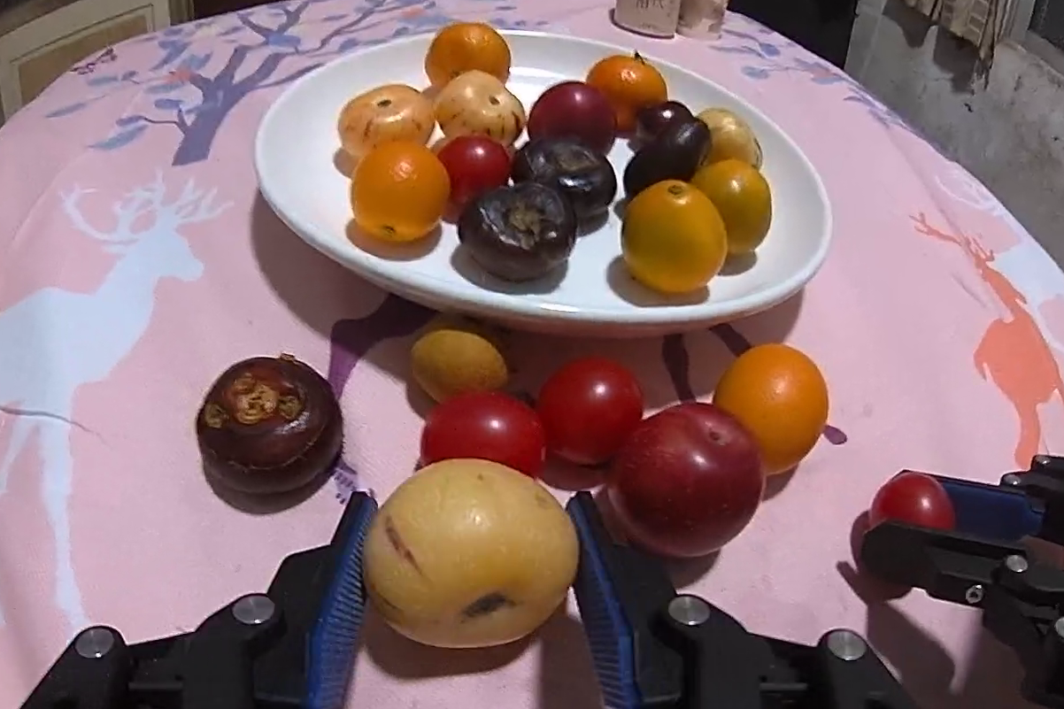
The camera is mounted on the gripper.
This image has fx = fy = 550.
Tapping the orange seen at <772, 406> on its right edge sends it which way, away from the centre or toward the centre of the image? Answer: Toward the centre
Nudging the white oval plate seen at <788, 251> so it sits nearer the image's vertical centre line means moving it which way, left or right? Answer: Left
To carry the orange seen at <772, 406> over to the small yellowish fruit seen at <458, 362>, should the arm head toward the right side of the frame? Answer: No
